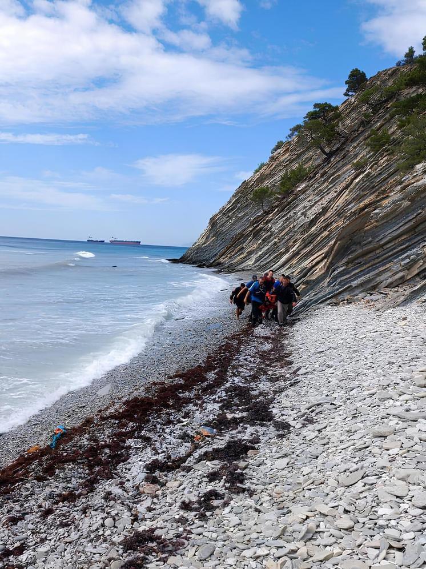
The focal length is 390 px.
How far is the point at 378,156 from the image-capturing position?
3228 centimetres

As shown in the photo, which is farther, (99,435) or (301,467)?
(99,435)

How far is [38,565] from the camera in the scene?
5.23 m

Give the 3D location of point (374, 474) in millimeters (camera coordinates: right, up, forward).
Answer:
(2239, -2626, 5410)

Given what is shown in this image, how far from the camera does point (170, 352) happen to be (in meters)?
15.6

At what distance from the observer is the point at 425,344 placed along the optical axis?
10133mm

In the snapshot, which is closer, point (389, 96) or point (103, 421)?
point (103, 421)

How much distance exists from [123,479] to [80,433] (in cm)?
251

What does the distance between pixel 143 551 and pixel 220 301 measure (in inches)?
876

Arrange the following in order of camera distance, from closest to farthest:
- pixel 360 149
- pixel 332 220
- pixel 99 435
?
pixel 99 435 → pixel 332 220 → pixel 360 149

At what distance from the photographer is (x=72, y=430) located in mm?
9344

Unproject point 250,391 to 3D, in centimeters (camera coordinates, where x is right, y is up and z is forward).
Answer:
(100, -284, 1042)

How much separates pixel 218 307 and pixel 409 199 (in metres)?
12.4

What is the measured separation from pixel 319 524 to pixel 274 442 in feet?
8.73

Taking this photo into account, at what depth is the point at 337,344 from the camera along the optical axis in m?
12.4

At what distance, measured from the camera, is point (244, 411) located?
9.18 m

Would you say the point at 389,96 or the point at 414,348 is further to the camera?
the point at 389,96

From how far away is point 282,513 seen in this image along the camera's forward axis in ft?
17.2

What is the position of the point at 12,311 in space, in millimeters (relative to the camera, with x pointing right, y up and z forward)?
(-12142, -1611, 23734)

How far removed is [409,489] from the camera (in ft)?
15.9

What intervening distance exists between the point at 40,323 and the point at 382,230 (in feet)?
58.7

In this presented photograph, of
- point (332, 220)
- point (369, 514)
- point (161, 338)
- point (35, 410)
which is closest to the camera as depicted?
point (369, 514)

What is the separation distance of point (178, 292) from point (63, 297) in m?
9.27
